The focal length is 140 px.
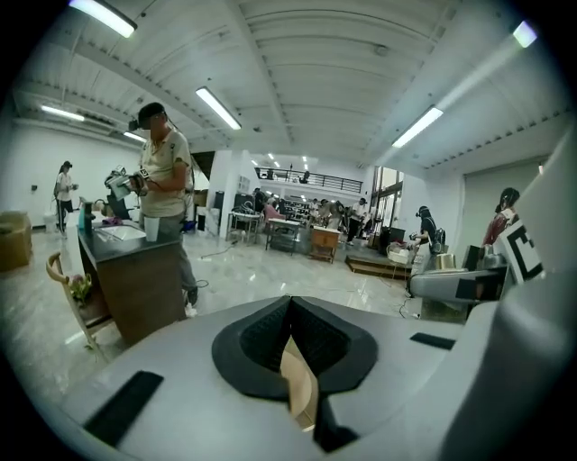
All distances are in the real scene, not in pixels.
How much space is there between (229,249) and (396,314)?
306.4cm

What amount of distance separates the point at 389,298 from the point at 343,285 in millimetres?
774

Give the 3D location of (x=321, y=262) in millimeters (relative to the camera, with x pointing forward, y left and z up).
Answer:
(2999, -714, -737)

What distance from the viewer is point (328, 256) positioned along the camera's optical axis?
314.7 centimetres

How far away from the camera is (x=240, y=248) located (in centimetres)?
296.1

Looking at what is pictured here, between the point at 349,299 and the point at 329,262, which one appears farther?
the point at 329,262

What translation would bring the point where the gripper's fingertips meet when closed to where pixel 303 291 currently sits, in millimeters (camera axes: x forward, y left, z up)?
(1613, -171, -767)

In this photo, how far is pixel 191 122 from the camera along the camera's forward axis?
6.829 ft

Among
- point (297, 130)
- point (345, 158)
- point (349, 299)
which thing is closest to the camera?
point (349, 299)

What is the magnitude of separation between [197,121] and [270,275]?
3.54 m

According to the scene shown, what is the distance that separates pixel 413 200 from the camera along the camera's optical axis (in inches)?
130.29

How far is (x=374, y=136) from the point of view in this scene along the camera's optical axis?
84.68 inches

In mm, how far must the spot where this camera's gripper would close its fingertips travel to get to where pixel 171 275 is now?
883

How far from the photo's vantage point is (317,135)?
2688 mm

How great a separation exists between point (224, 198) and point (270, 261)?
219.2 cm

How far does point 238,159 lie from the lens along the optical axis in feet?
11.01

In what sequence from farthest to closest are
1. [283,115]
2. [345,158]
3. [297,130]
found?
[345,158]
[297,130]
[283,115]

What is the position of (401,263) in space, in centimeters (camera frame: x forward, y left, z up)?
(216.9, -216.6, -64.7)

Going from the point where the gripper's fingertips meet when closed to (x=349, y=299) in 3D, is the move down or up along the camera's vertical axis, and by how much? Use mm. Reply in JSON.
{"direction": "down", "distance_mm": 893}

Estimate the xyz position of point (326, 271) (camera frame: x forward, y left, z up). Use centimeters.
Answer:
(253.3, -71.6, -80.6)

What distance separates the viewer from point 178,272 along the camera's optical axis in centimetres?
66.4

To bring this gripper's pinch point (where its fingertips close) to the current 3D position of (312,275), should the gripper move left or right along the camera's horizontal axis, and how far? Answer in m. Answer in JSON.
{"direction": "right", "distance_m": 0.374}

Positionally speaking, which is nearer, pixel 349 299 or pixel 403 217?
pixel 349 299

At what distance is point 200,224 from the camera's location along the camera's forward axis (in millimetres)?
3177

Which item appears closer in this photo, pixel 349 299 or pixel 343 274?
pixel 349 299

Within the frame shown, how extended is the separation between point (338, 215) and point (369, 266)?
4.934 ft

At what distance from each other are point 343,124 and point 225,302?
3.34 meters
